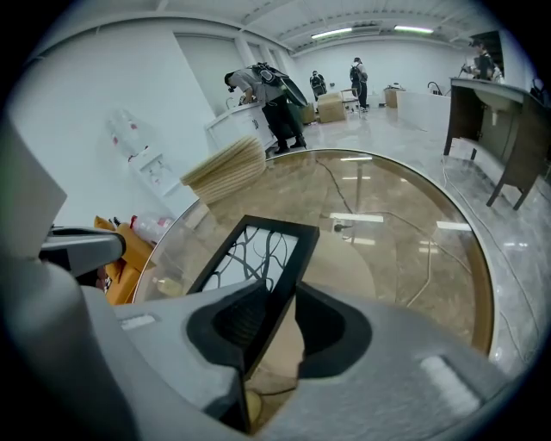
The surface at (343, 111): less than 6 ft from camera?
nope
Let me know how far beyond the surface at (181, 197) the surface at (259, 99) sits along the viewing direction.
about 0.8 ft
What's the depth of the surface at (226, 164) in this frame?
about 0.8 ft
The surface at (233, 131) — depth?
about 4.2 ft
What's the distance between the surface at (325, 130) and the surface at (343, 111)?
about 3.3 ft
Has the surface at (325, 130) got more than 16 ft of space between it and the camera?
nope
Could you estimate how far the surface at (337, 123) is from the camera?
about 7.5 ft
